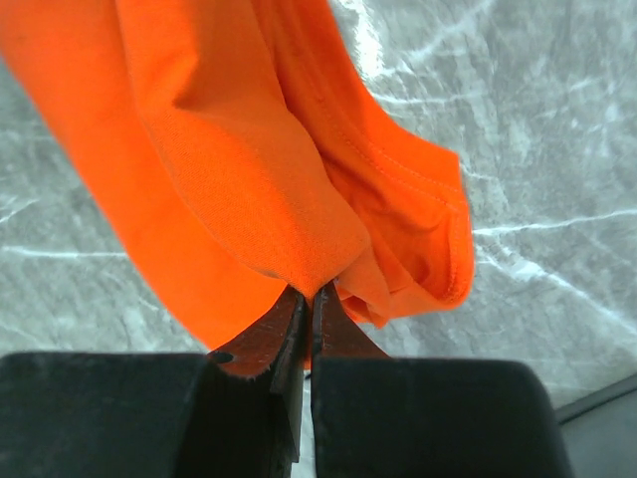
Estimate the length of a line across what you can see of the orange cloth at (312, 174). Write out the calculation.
Actual size ~ 22.8 cm
Edges: (80, 174), (459, 174)
Apparent size = 459 - 80 = 379 px
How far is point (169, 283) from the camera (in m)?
0.251
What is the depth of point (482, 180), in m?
0.226
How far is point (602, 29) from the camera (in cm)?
20.2
